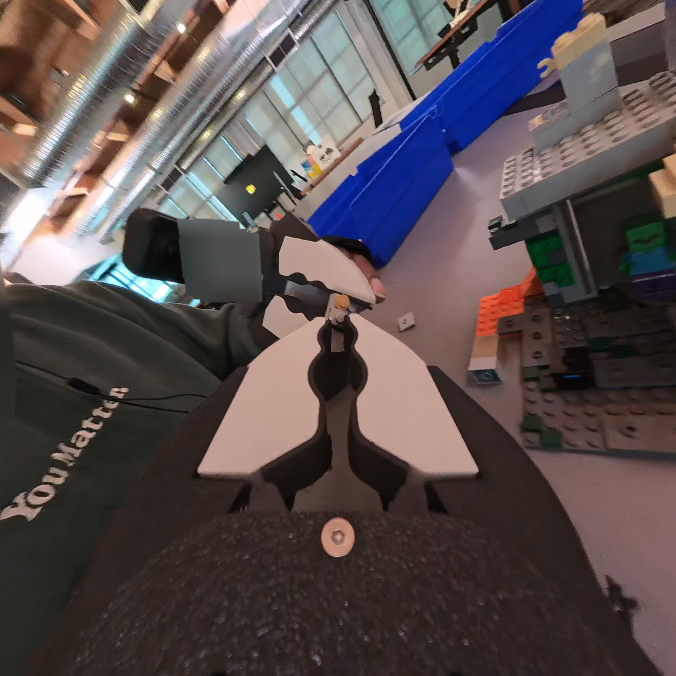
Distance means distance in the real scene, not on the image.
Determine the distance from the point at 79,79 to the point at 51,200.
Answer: About 4.5 ft.
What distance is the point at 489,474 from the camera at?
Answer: About 0.2 ft.
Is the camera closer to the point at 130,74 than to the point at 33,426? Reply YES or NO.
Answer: NO
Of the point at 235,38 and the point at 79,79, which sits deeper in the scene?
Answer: That would be the point at 235,38.
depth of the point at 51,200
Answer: About 10.8 ft.
